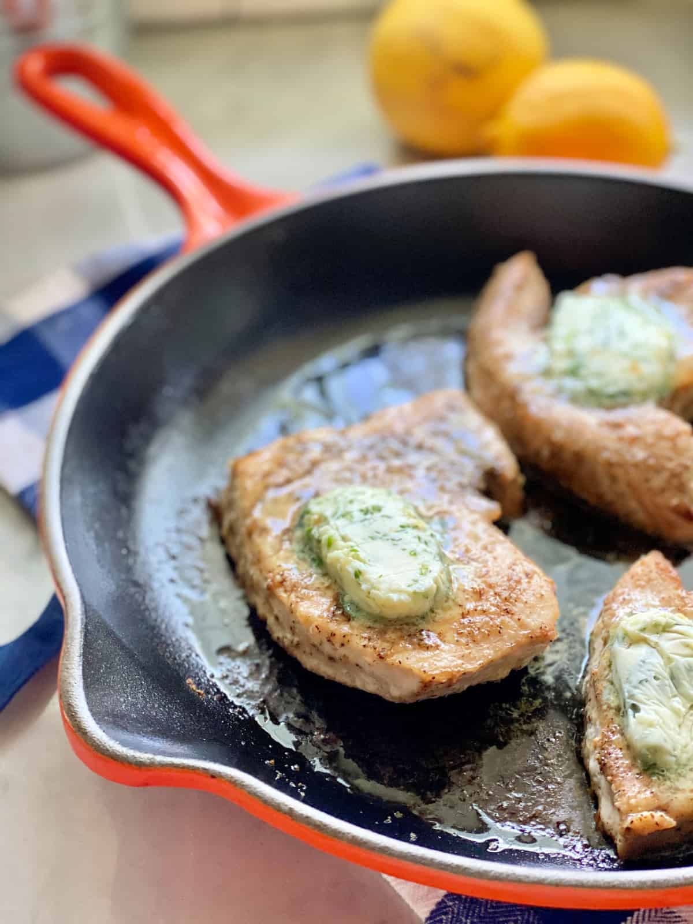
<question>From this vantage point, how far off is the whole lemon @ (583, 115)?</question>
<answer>around 587mm</answer>
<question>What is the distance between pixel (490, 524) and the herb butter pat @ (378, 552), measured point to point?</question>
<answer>around 48mm</answer>
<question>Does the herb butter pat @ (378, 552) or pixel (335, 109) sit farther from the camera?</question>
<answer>pixel (335, 109)</answer>
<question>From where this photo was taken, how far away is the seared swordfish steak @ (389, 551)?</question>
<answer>around 435mm</answer>
